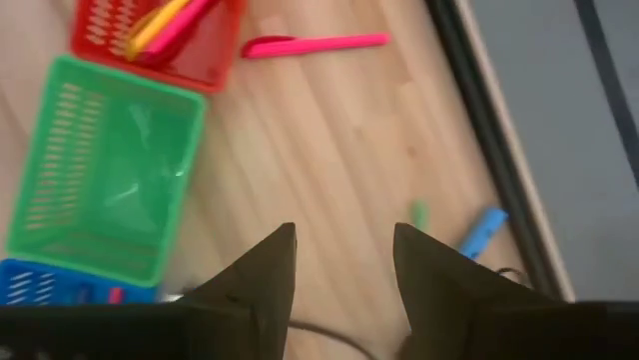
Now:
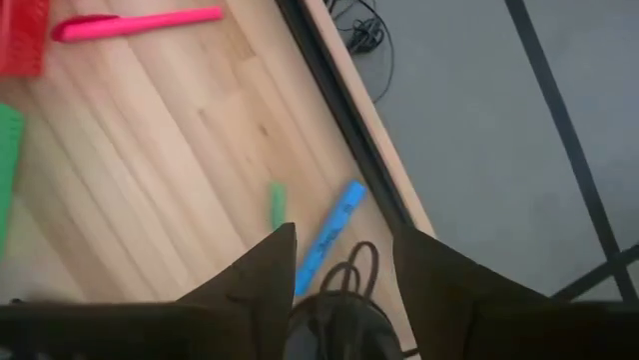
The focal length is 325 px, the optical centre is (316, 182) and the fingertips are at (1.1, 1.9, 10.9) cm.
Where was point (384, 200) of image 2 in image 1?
[525, 230]
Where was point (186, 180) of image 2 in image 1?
[336, 192]
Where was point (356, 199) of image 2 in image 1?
[496, 226]
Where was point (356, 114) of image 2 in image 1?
[506, 147]
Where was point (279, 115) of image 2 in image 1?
[427, 140]
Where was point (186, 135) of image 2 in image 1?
[341, 150]
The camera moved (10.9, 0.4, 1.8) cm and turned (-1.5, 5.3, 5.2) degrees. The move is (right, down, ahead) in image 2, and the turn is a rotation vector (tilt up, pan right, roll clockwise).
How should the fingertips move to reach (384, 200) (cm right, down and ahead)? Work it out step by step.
Same point in image 1: (525, 230)
Lens distortion: small
Without the rotation = (525, 230) rotated by (1.5, -5.3, -5.2) degrees = (487, 202)
Disparity in x = 487 - 384 = 103 px
Pixels from centre = 487 - 316 = 171 px
Depth = (focal length * move right - pixels from centre * move ahead) / disparity = (325 * 10.9 - 171 * 1.8) / 103 = (3542.5 - 307.8) / 103 = 3234.7 / 103 = 31.4 cm
Right of the camera = (x - centre x) * depth / focal length = (384 - 316) * 31.4 / 325 = 6.6 cm
Down from the camera = (y - centre y) * depth / focal length = (200 - 182) * 31.4 / 325 = 1.7 cm
From the fingertips = (right, down, depth) - fingertips = (6.6, 1.7, 31.4) - (1.1, 1.9, 10.9) = (5.5, -0.2, 20.5) cm
Would the fingertips close on that exact spot? no
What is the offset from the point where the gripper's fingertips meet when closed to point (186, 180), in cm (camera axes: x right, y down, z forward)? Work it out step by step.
Same point in image 1: (336, 192)
Lens distortion: small
Without the rotation = (336, 192) rotated by (1.5, -5.3, -5.2) degrees = (306, 183)
Disparity in x = 306 - 186 = 120 px
Pixels from centre = 306 - 316 = -10 px
Depth = (focal length * move right - pixels from centre * move ahead) / disparity = (325 * 10.9 - (-10) * 1.8) / 120 = (3542.5 - (-18)) / 120 = 3560.5 / 120 = 29.7 cm
Right of the camera = (x - centre x) * depth / focal length = (186 - 316) * 29.7 / 325 = -11.9 cm
Down from the camera = (y - centre y) * depth / focal length = (180 - 182) * 29.7 / 325 = -0.2 cm
From the fingertips = (right, down, depth) - fingertips = (-11.9, -0.2, 29.7) - (1.1, 1.9, 10.9) = (-13.0, -2.1, 18.8) cm
Would the fingertips close on that exact spot? no
